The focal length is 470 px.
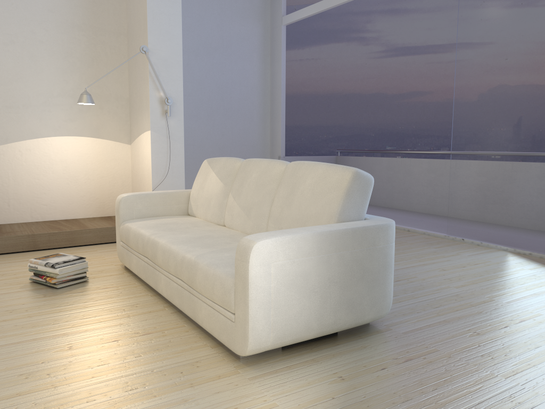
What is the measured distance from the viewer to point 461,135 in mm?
4660

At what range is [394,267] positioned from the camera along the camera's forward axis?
12.2ft

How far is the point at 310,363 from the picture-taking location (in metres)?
2.07

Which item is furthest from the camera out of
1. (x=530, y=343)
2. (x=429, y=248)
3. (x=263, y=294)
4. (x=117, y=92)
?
(x=117, y=92)

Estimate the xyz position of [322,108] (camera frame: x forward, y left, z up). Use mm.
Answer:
(10461, -1115, 2129)

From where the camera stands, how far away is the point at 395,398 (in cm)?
179

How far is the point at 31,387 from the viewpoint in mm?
1854

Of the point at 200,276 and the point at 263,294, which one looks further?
the point at 200,276

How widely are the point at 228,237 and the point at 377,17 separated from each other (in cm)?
847

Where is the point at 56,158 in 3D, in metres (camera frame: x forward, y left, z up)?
(4.87, 2.23, 0.47)

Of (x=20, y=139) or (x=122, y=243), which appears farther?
(x=20, y=139)

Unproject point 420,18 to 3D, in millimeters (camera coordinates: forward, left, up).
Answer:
(9638, -3027, 3788)

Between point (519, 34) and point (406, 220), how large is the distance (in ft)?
7.99

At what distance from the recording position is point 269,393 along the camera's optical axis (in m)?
1.82

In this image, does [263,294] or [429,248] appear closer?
[263,294]

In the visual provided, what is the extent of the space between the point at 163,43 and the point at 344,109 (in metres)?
6.31

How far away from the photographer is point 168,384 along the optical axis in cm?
188

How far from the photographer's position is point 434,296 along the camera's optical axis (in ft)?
9.82

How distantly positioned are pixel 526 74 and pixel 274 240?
10.8ft

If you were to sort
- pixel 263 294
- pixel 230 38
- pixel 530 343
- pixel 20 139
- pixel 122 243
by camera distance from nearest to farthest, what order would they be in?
pixel 263 294
pixel 530 343
pixel 122 243
pixel 20 139
pixel 230 38

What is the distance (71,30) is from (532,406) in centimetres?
499

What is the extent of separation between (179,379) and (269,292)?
1.65 ft

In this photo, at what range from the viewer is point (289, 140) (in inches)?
425
